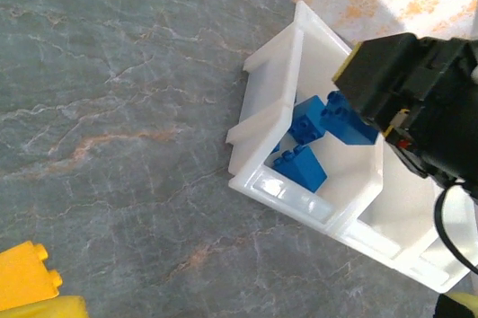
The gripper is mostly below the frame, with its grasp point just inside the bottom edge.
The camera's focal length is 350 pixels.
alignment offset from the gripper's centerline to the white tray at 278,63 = right 0.016 m, then up 0.030 m
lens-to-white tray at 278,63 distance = 0.316 m
